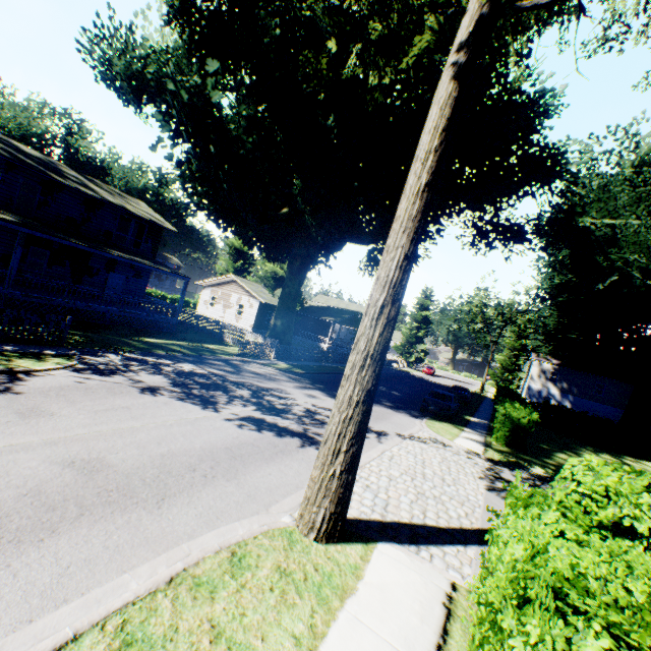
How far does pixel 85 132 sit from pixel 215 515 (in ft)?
328

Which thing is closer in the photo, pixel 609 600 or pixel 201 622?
pixel 609 600

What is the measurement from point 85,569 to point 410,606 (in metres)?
4.53

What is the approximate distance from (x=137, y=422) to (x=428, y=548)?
7.56m

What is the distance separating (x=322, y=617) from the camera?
4.28 m

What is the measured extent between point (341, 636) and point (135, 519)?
3536 mm

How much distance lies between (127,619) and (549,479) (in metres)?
16.1

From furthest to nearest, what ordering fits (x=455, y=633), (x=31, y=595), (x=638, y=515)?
(x=455, y=633), (x=638, y=515), (x=31, y=595)

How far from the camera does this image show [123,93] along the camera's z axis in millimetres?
18375

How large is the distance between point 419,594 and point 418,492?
3.91m

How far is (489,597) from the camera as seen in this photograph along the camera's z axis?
12.8 ft

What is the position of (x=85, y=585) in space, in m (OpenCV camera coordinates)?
(-2.92, 3.17, 3.97)

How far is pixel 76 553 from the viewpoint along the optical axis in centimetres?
434

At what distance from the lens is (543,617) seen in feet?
8.52

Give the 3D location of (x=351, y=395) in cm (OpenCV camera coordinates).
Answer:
(46, 125, 582)

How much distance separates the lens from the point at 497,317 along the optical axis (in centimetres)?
5106

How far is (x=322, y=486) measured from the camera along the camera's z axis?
5785 millimetres

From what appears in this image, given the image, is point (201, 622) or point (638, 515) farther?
point (638, 515)

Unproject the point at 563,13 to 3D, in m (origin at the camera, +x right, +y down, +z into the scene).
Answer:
(6.99, -9.18, 9.59)

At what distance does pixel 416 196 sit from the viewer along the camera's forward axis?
19.8ft

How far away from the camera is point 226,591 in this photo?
4273 mm

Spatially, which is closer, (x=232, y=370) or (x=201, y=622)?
(x=201, y=622)

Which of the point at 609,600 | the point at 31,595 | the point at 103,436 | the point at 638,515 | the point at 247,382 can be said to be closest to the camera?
the point at 609,600
